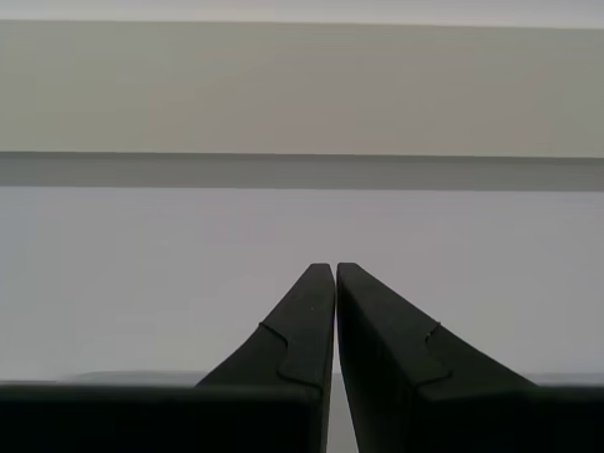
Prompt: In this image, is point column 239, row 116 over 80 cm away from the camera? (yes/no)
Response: no

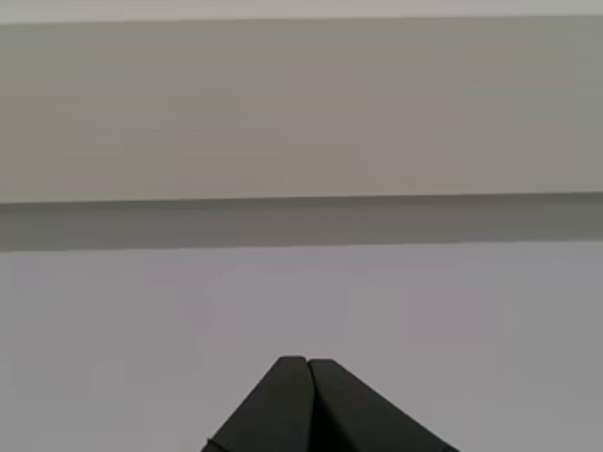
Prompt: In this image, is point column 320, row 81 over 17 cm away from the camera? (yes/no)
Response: yes

